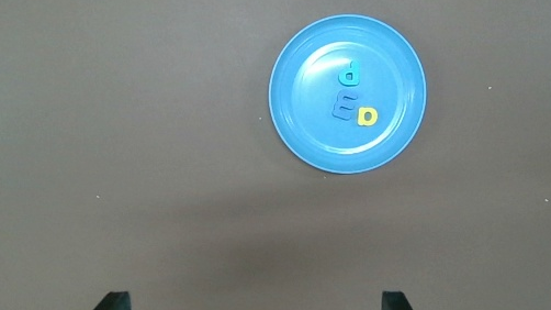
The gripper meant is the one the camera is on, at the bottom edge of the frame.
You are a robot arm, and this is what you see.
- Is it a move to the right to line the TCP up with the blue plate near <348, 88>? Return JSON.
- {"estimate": true}
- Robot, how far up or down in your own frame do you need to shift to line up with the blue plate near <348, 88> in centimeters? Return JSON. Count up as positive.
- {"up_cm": 9.4}
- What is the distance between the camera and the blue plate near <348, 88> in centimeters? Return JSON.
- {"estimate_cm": 54.8}
